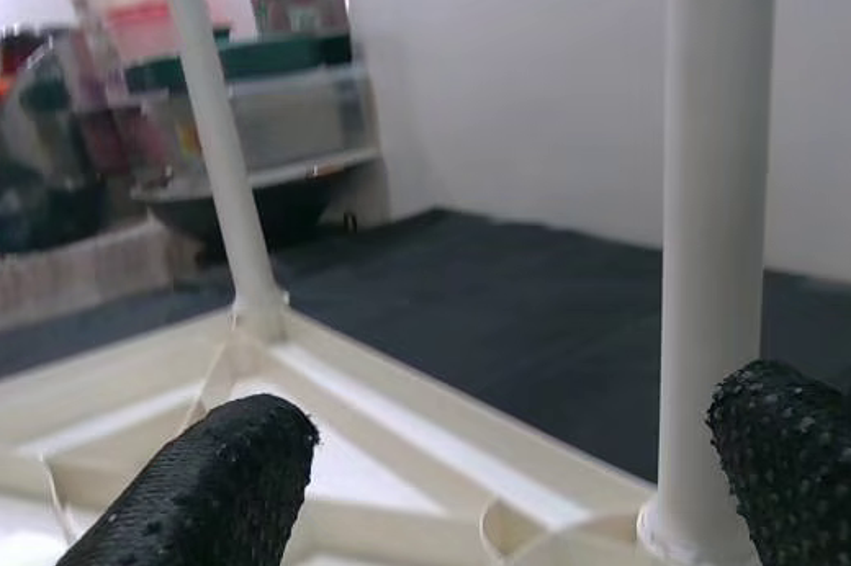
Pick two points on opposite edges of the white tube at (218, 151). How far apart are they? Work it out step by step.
True span: about 3.3 cm
Edges: (203, 155), (242, 147)
Span in the image = sqrt((242 - 203)^2 + (155 - 147)^2) = 40 px
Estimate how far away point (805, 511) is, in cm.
7.7
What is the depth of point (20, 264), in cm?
111.4
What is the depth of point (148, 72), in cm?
98.0
